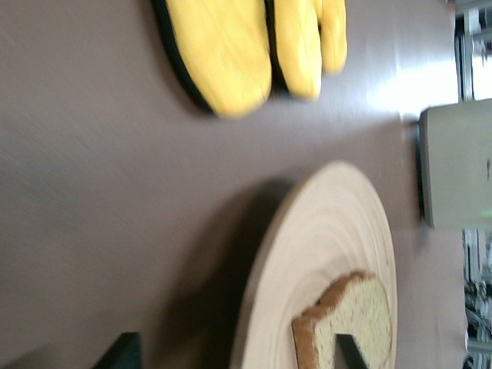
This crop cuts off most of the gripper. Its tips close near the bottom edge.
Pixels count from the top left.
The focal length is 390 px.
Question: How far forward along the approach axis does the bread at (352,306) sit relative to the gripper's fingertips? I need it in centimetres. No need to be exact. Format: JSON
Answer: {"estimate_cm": 18}

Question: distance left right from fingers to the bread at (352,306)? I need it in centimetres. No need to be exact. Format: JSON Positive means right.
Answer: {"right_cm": 9}

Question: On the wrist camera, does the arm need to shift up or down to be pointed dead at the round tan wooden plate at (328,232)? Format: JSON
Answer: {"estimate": "up"}

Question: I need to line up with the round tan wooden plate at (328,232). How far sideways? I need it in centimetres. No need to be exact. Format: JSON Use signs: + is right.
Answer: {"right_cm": 7}

